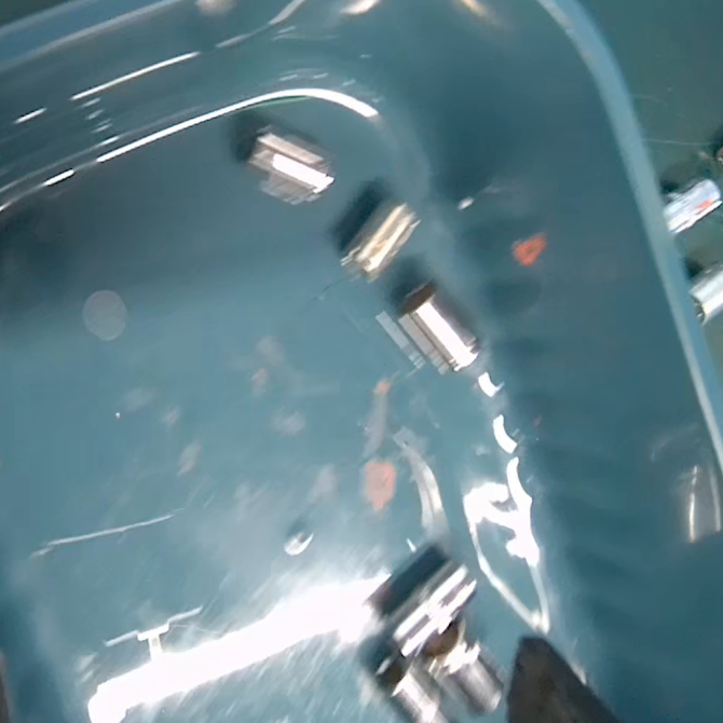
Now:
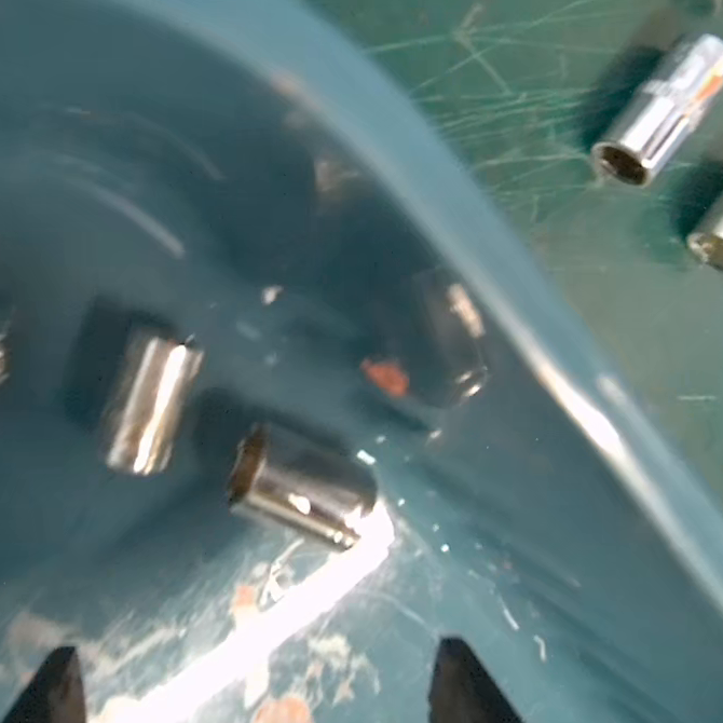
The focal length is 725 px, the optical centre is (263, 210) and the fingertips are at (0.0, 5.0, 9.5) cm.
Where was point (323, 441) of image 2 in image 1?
[461, 307]
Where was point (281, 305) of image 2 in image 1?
[468, 213]
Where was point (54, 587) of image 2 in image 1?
[289, 331]
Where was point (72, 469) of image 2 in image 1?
[322, 266]
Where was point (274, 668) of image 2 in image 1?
[384, 441]
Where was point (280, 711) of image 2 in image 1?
[378, 469]
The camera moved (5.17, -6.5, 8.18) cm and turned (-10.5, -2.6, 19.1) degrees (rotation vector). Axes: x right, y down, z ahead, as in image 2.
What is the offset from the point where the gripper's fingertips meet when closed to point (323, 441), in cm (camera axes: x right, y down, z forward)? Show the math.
In image 1: (461, 307)
Lens distortion: small
With the camera's turn undone = (461, 307) rotated by (10.5, 2.6, -19.1) degrees = (496, 100)
Disparity in y = 100 − 441 = -341 px
Pixels from centre = 100 − 210 = -110 px
Depth = (focal length × move down − pixels from centre × move ahead) / disparity = (725 × (-6.5) − (-110) × 8.18) / (-341) = (-4712.5 − (-899.8)) / (-341) = -3812.7 / (-341) = 11.2 cm
Right of the camera ≈ 0.9 cm
Down from the camera ≈ 3.3 cm
From the fingertips = (right, down, depth) − fingertips = (0.9, 3.3, 11.2) − (0.0, 5.0, 9.5) = (0.9, -1.7, 1.7) cm
Between the fingers? no
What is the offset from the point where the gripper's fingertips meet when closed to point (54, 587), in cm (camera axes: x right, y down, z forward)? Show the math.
In image 1: (289, 331)
Lens distortion: small
With the camera's turn undone = (289, 331) rotated by (10.5, 2.6, -19.1) degrees = (337, 179)
Disparity in y = 179 − 587 = -408 px
Pixels from centre = 179 − 210 = -31 px
Depth = (focal length × move down − pixels from centre × move ahead) / disparity = (725 × (-6.5) − (-31) × 8.18) / (-408) = (-4712.5 − (-253.58)) / (-408) = -4458.92 / (-408) = 10.9 cm
Right of the camera ≈ -3.1 cm
Down from the camera ≈ 5.3 cm
From the fingertips = (right, down, depth) − fingertips = (-3.1, 5.3, 10.9) − (0.0, 5.0, 9.5) = (-3.1, 0.3, 1.4) cm
Between the fingers? maybe
